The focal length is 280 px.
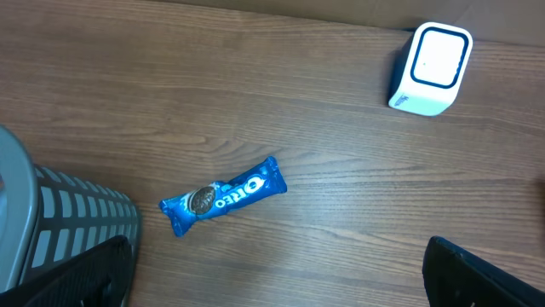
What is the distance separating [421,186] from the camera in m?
0.459

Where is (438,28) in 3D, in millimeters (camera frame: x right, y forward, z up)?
(250, 415, 190)

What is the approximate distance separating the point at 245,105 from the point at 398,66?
27.0 cm

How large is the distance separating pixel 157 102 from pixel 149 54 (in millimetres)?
96

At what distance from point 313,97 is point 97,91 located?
0.384m

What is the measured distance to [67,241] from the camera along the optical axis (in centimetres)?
24.7

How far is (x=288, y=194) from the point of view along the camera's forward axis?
0.455 metres

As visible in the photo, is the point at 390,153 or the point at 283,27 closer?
the point at 390,153

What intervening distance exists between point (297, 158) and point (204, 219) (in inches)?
7.17

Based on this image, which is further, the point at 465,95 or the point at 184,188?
the point at 465,95

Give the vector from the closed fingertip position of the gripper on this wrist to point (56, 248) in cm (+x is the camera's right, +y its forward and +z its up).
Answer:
(-18.4, 13.7, -4.6)

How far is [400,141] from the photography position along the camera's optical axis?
47.3cm

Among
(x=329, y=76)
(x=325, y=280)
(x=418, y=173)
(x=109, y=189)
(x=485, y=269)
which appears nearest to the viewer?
(x=485, y=269)

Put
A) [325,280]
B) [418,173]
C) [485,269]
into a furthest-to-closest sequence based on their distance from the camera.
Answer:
[418,173], [325,280], [485,269]

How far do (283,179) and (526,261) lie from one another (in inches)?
16.17

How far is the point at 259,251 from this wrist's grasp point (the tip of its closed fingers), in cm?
36.4

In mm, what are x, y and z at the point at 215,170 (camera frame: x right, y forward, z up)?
(-99, 462, -28)

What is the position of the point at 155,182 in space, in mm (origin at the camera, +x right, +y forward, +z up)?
(-197, 458, -47)

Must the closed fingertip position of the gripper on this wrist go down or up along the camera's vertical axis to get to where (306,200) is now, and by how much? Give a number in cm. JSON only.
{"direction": "down", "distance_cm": 4.2}

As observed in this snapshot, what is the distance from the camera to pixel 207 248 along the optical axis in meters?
0.439

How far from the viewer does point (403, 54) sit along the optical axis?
0.461 m

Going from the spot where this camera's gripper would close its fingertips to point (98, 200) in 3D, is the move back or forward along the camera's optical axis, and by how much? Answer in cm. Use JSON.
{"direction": "forward", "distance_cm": 21.9}

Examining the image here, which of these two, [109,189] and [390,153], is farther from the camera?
[390,153]

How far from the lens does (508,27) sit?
472 millimetres

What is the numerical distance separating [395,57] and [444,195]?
25.7 centimetres

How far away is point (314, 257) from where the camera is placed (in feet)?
1.435

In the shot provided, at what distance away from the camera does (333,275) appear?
433 mm
